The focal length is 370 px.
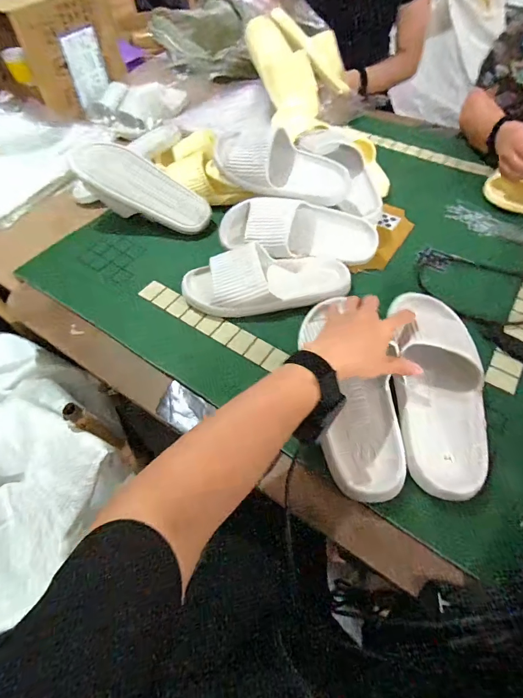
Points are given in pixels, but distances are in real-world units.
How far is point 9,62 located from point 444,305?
4.519ft

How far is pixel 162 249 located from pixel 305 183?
0.906 feet

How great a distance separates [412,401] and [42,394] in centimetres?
53.1

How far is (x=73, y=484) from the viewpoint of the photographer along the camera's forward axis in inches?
17.29

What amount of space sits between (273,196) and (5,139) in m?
0.781

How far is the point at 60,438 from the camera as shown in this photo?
0.457 m

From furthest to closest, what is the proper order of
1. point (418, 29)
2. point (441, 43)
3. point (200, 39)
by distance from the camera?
1. point (441, 43)
2. point (200, 39)
3. point (418, 29)

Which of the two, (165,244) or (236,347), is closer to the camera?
(236,347)

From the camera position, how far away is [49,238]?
0.707 meters

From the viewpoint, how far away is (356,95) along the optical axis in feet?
3.102

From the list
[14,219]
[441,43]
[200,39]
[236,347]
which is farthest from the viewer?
[441,43]

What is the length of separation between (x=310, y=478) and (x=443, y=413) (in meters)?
0.180

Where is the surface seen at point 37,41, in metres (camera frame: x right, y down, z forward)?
(-0.505, -0.692, 0.834)

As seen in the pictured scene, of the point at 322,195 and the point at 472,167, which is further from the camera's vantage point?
the point at 472,167

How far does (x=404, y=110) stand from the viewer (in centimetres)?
204.5

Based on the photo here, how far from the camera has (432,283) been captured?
23.88 inches

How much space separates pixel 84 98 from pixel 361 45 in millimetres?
756

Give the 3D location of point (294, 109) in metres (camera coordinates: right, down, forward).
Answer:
(0.077, -0.565, 0.874)

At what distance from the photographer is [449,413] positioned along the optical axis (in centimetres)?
44.8

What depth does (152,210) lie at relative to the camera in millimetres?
664

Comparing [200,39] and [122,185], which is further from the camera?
[200,39]

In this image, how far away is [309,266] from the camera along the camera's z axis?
2.003 feet

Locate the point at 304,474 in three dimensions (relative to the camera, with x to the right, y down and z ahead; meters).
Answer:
(0.048, 0.142, 0.421)
